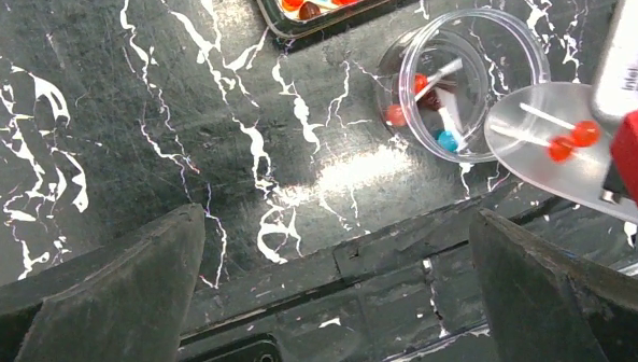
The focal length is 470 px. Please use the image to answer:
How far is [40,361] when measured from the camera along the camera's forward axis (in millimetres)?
73

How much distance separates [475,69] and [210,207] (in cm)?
19.3

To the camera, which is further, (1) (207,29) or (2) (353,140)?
(2) (353,140)

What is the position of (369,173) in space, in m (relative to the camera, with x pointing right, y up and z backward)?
(0.033, 0.005, -0.303)

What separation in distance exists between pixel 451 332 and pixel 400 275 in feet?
0.195

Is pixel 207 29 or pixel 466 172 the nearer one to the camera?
pixel 207 29

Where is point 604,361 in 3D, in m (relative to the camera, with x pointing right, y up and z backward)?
(0.046, -0.029, -0.074)

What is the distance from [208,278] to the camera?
29.7cm

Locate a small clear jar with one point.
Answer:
(513, 39)

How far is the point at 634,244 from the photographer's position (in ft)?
1.145

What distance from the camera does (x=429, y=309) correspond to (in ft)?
1.086

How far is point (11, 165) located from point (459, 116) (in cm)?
27.1

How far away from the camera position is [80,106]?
26.7cm

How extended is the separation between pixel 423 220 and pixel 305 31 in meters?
0.148

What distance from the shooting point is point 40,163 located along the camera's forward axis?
0.269 meters

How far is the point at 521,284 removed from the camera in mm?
107

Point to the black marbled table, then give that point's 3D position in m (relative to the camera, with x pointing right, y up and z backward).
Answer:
(56, 60), at (-0.145, 0.067, -0.261)

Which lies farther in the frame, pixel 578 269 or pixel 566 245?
pixel 566 245

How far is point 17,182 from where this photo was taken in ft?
0.883
